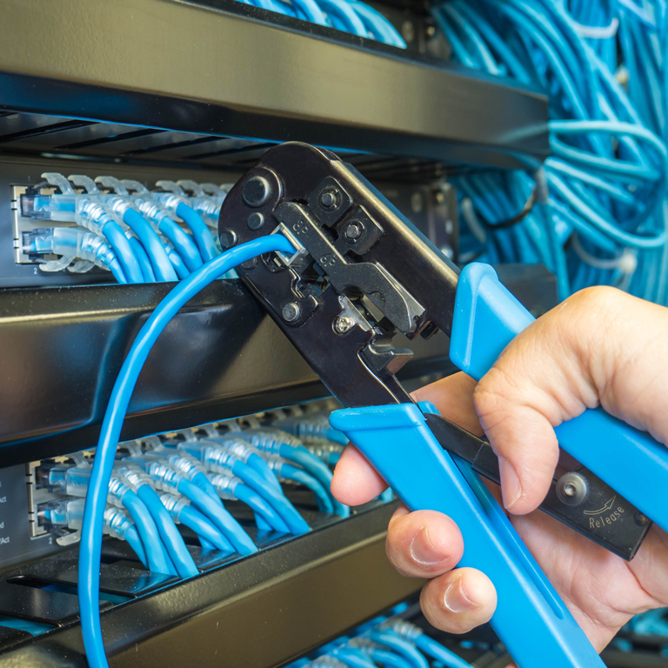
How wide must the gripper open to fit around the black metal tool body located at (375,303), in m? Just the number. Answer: 0.047
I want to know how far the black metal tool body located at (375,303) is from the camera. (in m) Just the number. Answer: 0.283
